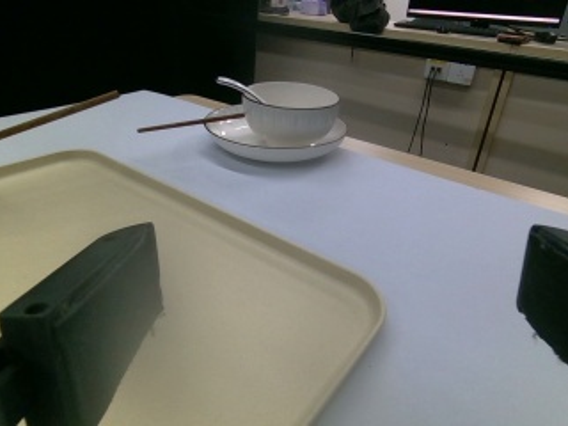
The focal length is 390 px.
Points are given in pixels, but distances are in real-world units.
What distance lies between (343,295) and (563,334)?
0.184m

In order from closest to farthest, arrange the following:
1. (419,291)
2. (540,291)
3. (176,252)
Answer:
1. (540,291)
2. (419,291)
3. (176,252)

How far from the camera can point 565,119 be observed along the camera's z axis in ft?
3.989

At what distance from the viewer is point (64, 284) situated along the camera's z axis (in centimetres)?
6.3

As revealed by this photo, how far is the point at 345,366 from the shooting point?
0.666 feet

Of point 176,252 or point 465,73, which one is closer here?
point 176,252

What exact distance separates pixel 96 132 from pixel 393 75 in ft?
4.003

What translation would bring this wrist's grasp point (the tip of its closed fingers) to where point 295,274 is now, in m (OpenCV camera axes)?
(-0.006, 0.038, 0.166)

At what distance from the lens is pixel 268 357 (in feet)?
0.709

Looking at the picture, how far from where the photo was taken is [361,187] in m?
0.410

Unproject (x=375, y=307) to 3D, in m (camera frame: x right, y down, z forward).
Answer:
(0.059, 0.061, 0.244)

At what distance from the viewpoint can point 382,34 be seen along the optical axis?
4.382ft

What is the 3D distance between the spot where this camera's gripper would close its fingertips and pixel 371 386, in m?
0.132

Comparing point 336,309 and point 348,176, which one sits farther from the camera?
point 348,176

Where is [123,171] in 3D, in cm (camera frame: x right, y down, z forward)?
(-16.0, -4.2, 39.3)

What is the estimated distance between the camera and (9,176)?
0.385 metres

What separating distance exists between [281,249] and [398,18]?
5.645ft

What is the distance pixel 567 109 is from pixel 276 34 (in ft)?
3.466

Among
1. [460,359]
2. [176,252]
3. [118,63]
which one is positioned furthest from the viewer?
[118,63]

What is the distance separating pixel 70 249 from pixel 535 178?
59.02 inches

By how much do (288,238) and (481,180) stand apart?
0.337 meters

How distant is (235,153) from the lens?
44.2cm

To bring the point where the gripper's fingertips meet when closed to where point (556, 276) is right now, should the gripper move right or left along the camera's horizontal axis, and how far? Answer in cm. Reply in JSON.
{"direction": "right", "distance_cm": 4.5}

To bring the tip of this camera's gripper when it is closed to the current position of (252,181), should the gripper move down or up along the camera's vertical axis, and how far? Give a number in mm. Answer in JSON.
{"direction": "up", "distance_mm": 39}

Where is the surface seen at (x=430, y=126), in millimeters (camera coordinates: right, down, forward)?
(568, -333, 1465)

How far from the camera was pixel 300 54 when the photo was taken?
1621 mm
